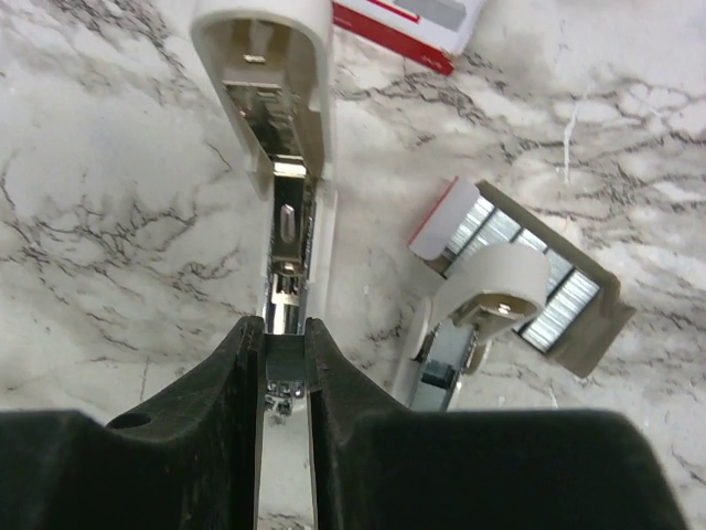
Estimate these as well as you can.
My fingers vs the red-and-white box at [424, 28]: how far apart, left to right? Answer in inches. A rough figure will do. In the left-right direction, the red-and-white box at [424, 28] is displaced from the claw by 2 inches to the right.
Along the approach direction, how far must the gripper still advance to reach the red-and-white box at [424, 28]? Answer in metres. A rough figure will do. The approach-axis offset between the TCP and the red-and-white box at [424, 28] is 0.10 metres.
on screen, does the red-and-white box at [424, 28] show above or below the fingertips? The red-and-white box at [424, 28] appears above the fingertips in the photo.
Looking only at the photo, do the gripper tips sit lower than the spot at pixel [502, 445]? No.
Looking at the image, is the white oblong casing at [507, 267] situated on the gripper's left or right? With the gripper as reference, the white oblong casing at [507, 267] sits to the right.
